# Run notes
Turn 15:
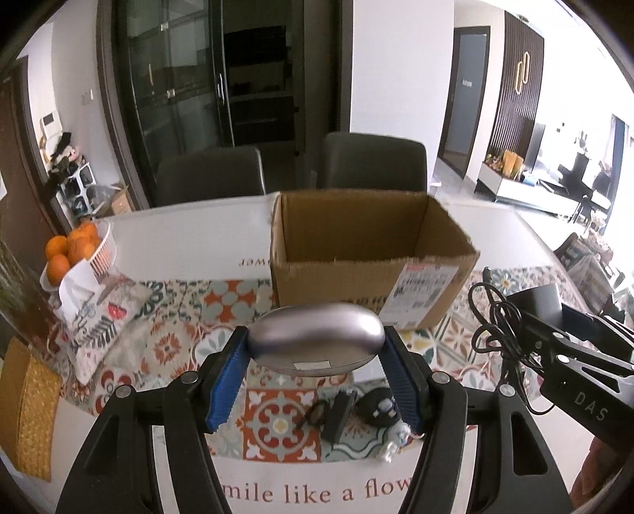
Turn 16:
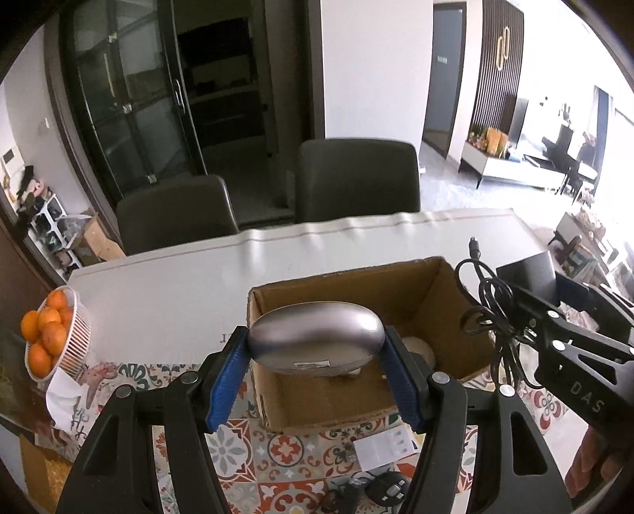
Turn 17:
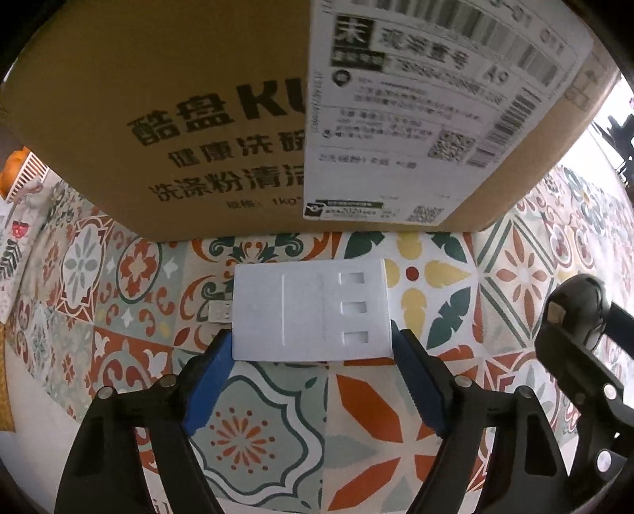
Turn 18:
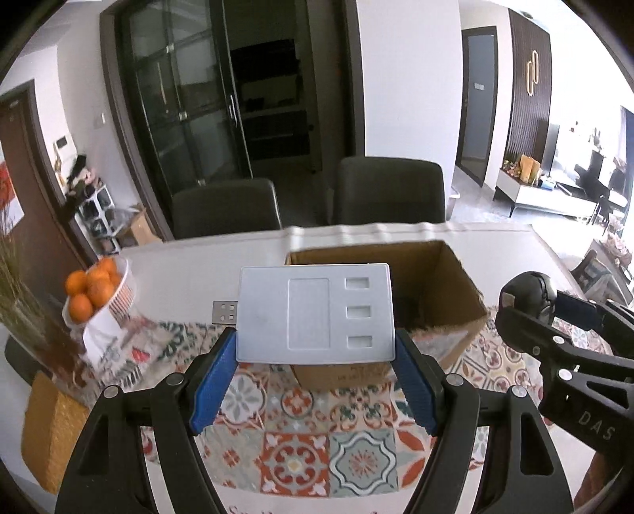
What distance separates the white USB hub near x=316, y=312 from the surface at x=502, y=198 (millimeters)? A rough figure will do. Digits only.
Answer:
2901
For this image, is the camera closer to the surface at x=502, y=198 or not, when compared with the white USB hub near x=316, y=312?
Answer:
Nope.
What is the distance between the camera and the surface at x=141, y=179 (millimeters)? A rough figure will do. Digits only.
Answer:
1335
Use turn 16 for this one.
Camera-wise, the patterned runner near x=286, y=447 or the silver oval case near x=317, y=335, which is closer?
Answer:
silver oval case
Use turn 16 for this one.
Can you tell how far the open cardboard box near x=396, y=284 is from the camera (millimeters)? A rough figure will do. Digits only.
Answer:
285
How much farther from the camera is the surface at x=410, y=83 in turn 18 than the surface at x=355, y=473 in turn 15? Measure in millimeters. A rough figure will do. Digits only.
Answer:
740
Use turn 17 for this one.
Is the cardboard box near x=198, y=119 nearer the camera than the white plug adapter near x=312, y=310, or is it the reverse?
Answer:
cardboard box
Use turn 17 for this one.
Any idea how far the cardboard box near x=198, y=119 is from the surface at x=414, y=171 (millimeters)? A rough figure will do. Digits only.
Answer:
76
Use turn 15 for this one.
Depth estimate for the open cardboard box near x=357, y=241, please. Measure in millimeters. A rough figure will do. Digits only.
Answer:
389
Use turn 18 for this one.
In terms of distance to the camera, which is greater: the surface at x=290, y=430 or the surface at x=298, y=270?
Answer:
surface at x=290, y=430
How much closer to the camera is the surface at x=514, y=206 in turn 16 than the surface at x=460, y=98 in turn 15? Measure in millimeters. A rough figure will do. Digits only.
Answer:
462
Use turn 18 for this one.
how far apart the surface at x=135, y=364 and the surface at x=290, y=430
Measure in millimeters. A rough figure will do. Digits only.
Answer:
301
